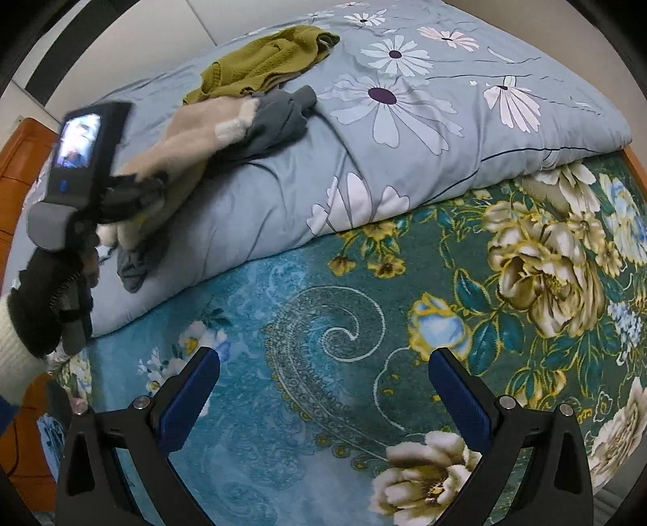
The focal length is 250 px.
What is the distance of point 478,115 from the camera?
23.1 cm

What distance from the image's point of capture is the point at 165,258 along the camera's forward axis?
0.318m

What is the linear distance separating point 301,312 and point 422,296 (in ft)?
0.462

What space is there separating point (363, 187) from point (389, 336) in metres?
0.169

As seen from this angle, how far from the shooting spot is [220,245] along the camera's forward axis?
0.304 m

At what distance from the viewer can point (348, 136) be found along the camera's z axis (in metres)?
0.270

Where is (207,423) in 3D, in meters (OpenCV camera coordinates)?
(-0.163, 0.210, 0.280)

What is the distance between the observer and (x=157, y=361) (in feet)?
1.066

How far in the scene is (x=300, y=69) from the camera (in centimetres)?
37.1

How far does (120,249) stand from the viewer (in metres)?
0.315

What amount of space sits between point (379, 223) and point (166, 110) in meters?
0.726

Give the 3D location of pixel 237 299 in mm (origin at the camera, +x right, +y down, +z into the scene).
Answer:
(-112, 31, 315)

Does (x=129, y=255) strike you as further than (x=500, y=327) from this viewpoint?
Yes

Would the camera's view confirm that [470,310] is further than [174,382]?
Yes

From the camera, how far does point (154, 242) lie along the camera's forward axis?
307 mm

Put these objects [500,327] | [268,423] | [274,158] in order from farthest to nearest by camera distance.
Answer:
[274,158] > [268,423] > [500,327]

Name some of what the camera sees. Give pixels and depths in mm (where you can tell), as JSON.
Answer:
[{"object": "beige garment", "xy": [182, 134]}, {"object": "teal flowered sheet", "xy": [324, 304], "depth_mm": 285}, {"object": "folded duvet", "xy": [404, 142], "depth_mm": 256}]

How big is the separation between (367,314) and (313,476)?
214 millimetres
